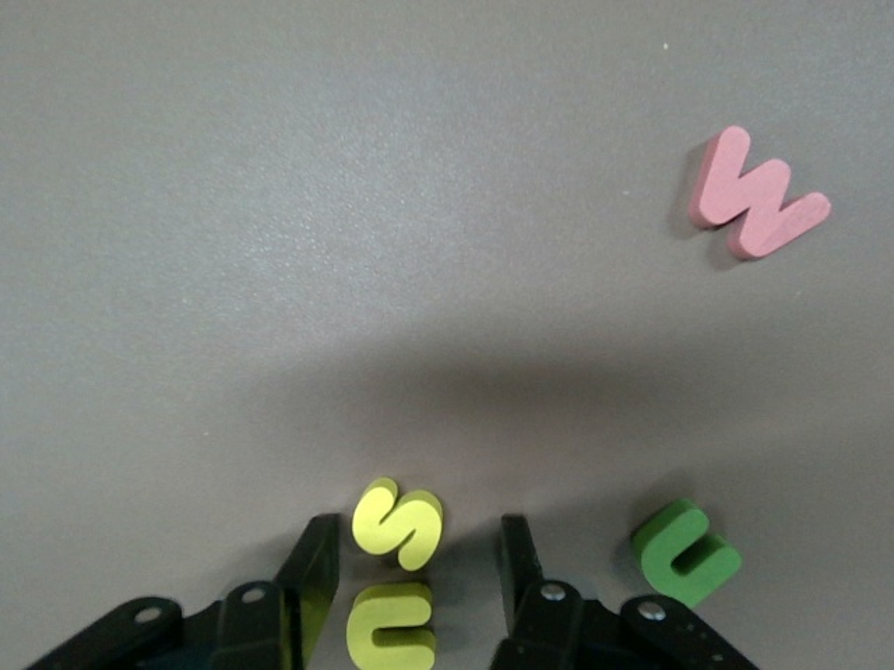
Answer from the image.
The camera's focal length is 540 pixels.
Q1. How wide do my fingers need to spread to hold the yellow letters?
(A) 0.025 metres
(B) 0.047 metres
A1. (A)

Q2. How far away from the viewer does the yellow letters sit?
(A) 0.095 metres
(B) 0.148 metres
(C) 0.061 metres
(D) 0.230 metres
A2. (B)

